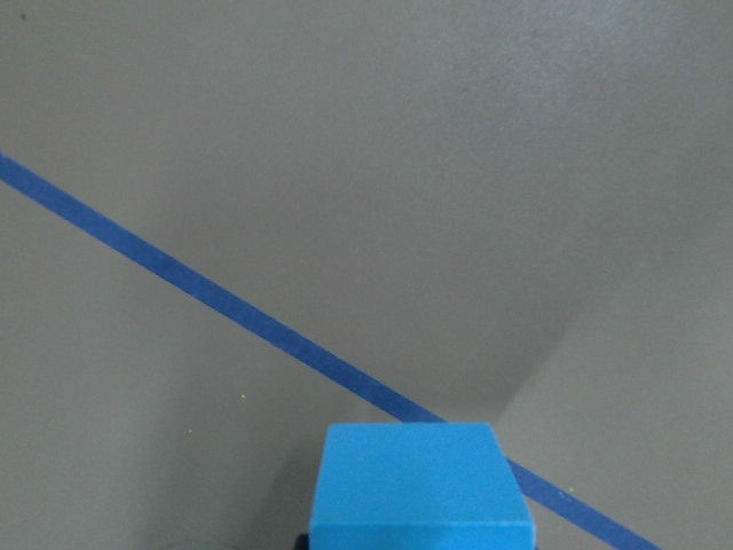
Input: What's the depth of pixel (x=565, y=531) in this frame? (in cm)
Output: about 22.5 centimetres
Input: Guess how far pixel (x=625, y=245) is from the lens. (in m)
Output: about 0.208 metres
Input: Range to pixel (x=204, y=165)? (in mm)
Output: about 215 millimetres
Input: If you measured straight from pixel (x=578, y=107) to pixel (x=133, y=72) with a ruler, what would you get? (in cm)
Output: about 17.6 centimetres
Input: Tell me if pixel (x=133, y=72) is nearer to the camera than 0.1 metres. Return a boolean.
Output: false
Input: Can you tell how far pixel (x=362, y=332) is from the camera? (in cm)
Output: about 22.0 centimetres
